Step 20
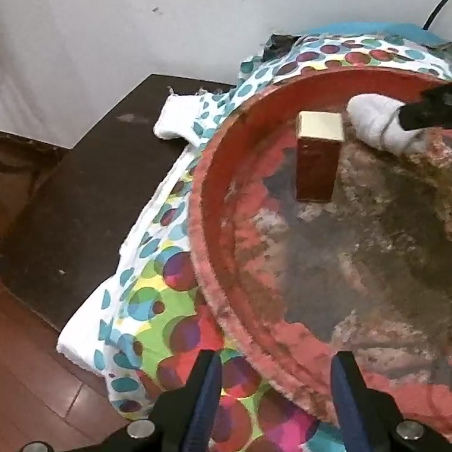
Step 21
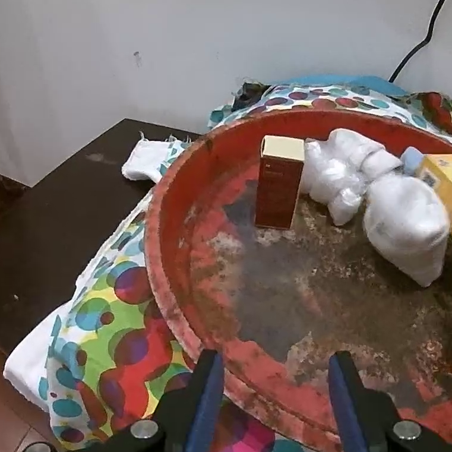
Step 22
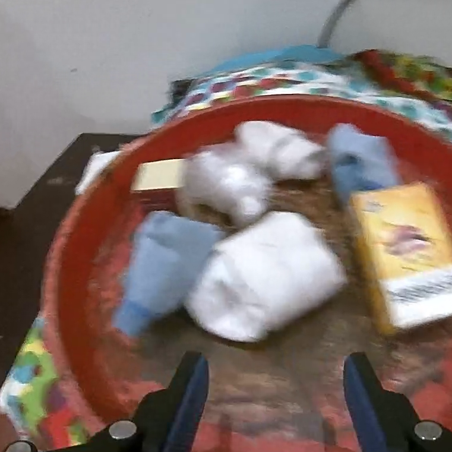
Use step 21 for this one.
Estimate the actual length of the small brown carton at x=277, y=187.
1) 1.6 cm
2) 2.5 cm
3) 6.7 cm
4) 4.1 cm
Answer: 3
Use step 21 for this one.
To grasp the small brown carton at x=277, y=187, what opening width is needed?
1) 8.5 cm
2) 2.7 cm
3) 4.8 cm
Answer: 2
